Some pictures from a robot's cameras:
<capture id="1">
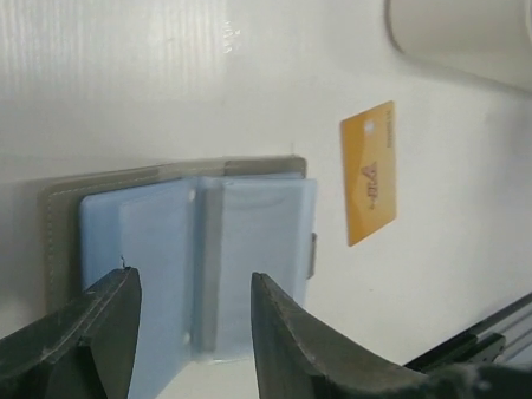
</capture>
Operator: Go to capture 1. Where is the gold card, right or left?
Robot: right
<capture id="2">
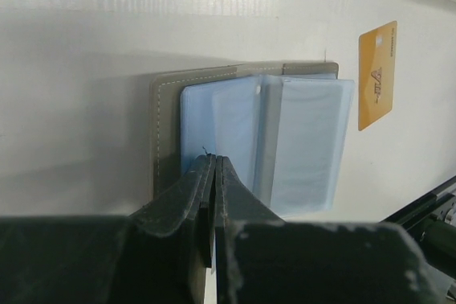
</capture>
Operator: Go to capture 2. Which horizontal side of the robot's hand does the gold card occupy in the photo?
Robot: right
